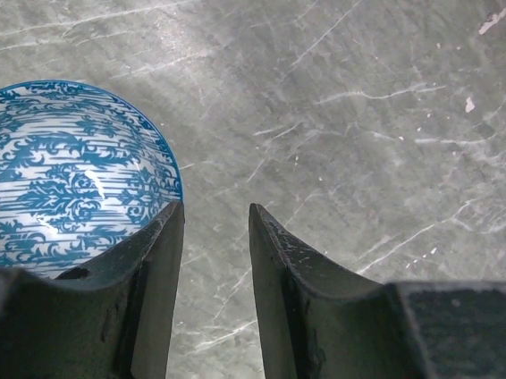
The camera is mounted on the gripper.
The side-to-side move that centers the gripper on the blue-patterned bowl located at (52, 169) is 4 in to the left.
The blue-patterned bowl has a depth from the camera of 8 in.
